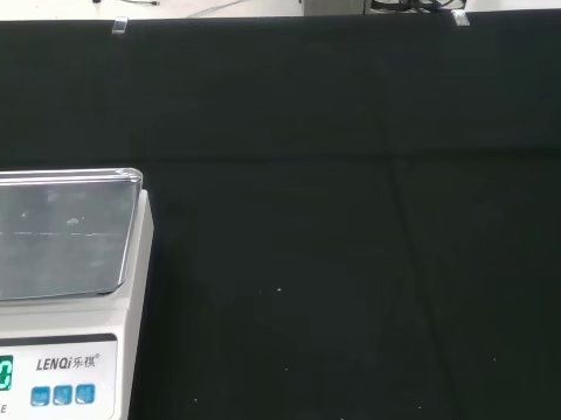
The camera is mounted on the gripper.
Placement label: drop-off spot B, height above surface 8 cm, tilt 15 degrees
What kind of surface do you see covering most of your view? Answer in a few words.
A dark, cloth-like covering
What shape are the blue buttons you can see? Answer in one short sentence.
The blue buttons are roughly square with rounded corners.
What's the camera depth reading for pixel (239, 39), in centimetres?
99.4
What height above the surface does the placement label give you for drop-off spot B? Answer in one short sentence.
The label gives a height of 8 cm above the surface.
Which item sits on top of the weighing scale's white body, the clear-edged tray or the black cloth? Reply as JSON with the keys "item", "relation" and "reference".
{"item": "clear-edged tray", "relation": "on", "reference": "white body of the weighing scale"}
